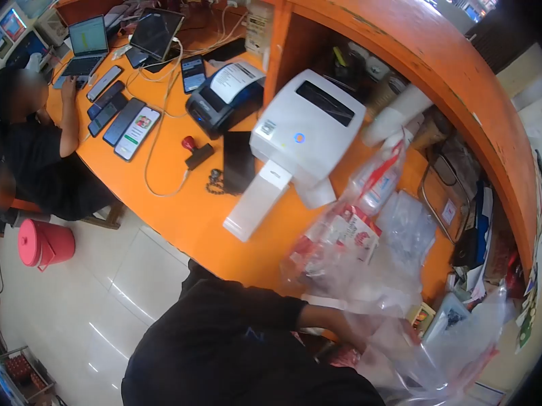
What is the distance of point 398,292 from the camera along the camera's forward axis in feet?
1.493

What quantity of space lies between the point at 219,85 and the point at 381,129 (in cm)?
42.6

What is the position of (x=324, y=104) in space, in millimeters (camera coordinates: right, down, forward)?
(112, -199, 381)

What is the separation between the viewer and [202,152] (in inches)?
19.23

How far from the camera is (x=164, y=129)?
49.8cm

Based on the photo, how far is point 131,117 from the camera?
0.481 meters

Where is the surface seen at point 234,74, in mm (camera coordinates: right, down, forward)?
(-83, -308, 428)

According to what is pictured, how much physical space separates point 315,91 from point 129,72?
2.083 feet

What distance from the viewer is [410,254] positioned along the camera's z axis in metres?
0.513

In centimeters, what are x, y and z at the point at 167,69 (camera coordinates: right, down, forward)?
(-32.6, -43.2, 51.1)

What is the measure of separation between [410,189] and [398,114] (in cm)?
25.6

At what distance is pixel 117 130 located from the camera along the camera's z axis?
1.538 feet

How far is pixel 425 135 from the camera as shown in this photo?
1.680 ft

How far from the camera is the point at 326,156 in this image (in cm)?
38.1

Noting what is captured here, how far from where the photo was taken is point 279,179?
0.446m

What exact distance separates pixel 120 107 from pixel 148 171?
0.267 metres

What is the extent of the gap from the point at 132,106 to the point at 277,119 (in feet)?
1.533

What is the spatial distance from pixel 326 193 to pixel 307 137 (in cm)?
17.1
